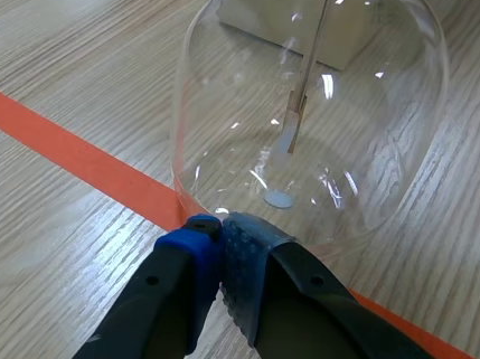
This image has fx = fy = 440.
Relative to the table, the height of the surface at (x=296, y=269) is three inches.
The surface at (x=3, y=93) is zero inches above the table.
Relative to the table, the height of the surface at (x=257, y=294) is two inches.
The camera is six inches above the table.
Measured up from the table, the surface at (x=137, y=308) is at three inches.
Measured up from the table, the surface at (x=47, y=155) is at zero inches.
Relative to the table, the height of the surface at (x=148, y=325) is three inches.
